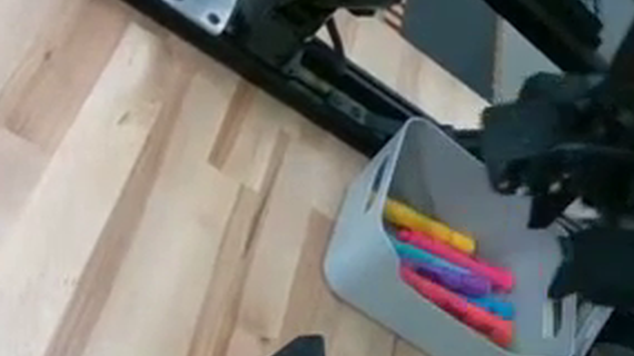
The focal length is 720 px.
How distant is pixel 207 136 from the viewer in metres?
0.539

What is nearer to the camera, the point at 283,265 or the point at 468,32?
the point at 283,265

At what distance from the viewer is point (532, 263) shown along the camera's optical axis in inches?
24.28

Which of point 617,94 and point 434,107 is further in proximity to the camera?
point 434,107

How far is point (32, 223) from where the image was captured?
0.432 metres

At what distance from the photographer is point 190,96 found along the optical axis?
1.801 ft

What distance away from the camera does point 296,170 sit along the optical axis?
22.55 inches

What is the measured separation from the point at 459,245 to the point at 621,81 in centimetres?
25.5

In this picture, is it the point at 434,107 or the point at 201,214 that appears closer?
the point at 201,214

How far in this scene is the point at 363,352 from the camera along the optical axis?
1.696 feet

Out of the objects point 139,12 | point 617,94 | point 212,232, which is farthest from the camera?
point 139,12

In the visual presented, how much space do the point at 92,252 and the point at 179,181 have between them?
0.278ft

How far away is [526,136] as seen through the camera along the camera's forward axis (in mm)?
405

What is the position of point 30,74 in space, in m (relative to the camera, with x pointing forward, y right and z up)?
(0.484, -0.178, 0.063)

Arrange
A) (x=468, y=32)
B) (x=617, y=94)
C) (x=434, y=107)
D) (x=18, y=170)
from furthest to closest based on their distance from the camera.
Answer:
(x=468, y=32), (x=434, y=107), (x=18, y=170), (x=617, y=94)

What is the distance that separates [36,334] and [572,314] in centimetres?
38.8

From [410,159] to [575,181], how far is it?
0.189 metres

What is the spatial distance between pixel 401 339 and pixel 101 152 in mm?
252

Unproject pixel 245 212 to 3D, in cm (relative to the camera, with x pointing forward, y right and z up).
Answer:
(52.3, -4.9, -2.5)

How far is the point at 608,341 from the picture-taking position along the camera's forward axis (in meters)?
0.719

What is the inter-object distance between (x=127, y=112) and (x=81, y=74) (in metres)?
0.037

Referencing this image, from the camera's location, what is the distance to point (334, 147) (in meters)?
0.610

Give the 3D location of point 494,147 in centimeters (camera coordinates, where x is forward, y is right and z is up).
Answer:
(40.5, 10.2, 1.7)
